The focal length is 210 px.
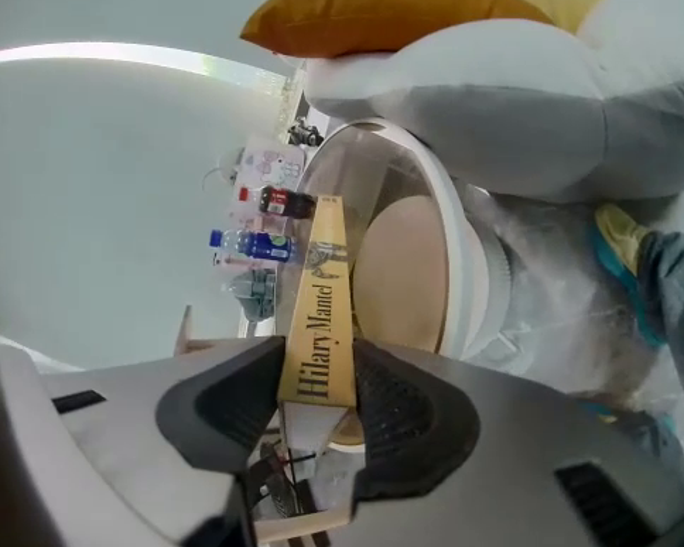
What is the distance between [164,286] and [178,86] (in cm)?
85.6

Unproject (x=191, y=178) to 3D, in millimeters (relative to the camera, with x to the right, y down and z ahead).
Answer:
(-588, -355, 663)

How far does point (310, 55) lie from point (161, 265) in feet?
3.195

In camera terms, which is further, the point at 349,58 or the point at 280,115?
the point at 280,115

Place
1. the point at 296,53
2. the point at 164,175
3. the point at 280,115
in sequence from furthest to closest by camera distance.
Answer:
the point at 280,115 → the point at 164,175 → the point at 296,53

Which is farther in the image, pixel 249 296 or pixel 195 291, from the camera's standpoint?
pixel 195 291

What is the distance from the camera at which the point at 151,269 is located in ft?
2.457

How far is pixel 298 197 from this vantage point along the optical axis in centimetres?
41.4

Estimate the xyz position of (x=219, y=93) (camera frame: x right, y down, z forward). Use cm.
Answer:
(-45.5, -66.5, 55.4)

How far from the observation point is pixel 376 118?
0.259 m

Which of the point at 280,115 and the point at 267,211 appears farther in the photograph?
the point at 280,115

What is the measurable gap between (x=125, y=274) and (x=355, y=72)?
114.7 centimetres

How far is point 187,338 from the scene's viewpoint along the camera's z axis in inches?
22.17

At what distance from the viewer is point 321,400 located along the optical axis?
0.089 meters

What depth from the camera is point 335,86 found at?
25.5 cm

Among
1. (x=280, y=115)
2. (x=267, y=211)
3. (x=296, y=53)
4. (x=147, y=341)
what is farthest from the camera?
(x=147, y=341)

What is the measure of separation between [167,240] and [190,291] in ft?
0.887

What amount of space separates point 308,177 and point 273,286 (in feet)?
1.503

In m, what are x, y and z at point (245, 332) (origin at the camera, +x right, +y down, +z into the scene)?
(-0.544, 0.355, 1.161)

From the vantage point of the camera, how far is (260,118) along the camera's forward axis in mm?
677

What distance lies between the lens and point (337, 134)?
14.78 inches

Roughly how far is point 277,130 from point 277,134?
0.018 meters

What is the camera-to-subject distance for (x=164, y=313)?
869 mm
